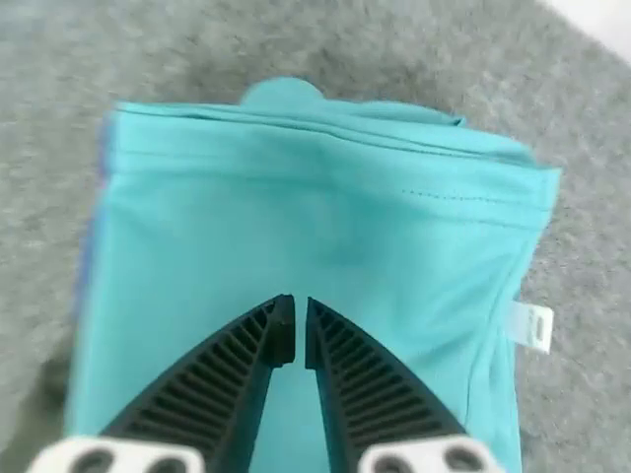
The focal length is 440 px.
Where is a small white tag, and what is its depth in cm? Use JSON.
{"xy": [528, 324], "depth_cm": 22.1}
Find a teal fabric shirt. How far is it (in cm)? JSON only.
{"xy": [395, 214], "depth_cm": 19.8}
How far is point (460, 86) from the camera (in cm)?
23.9
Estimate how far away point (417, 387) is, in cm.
9.2
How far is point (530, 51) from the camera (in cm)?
24.4
